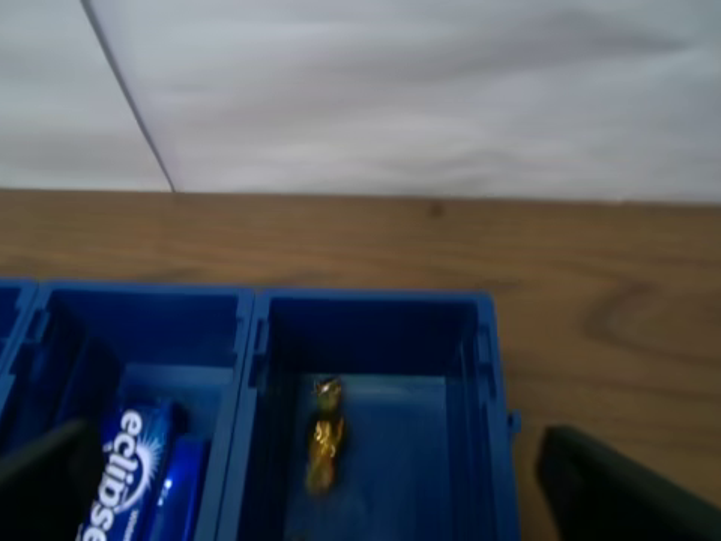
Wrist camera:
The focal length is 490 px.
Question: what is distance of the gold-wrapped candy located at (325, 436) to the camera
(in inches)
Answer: Around 9 inches.

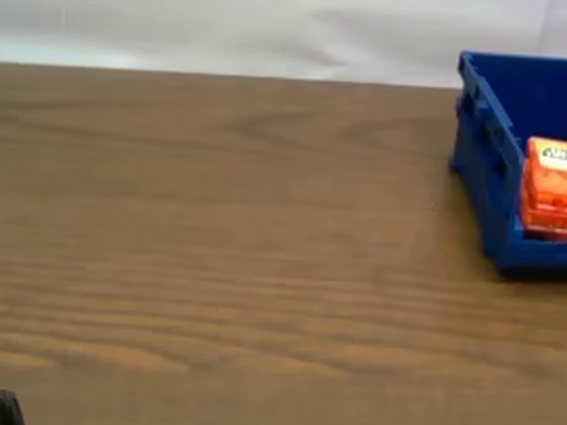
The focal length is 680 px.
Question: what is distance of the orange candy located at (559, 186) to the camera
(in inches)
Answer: Around 15 inches.

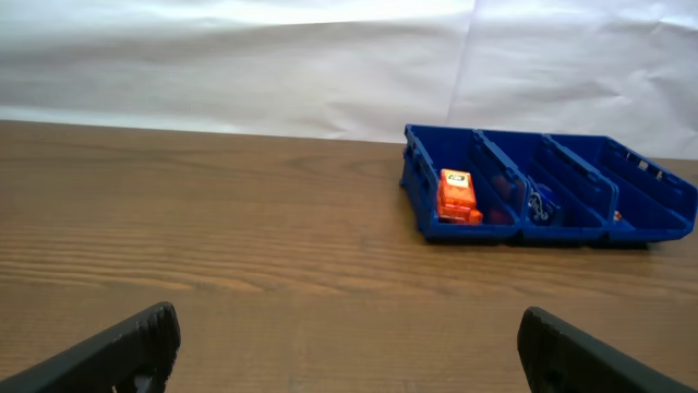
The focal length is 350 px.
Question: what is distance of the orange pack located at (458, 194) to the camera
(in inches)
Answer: Around 16 inches.

